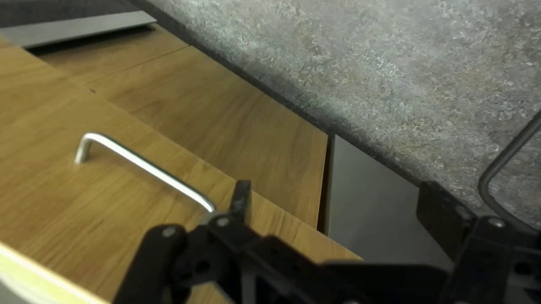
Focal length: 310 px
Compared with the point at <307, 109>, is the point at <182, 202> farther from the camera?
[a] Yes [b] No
b
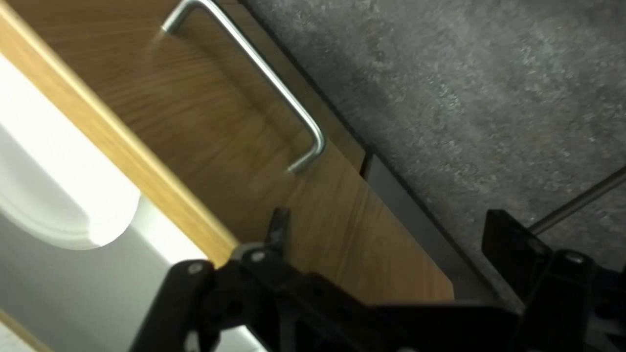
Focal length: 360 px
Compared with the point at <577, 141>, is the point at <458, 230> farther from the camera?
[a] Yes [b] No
a
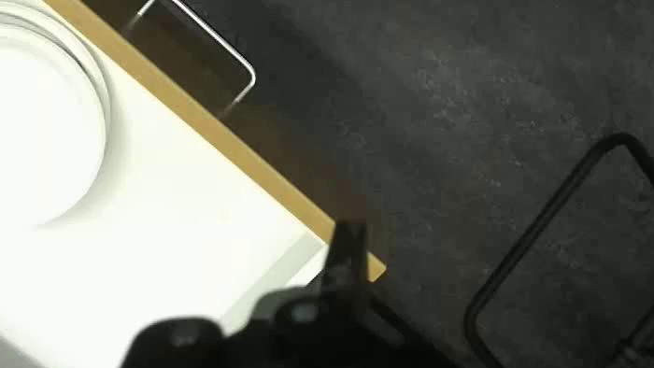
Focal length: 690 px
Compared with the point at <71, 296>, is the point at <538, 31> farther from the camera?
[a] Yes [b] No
a
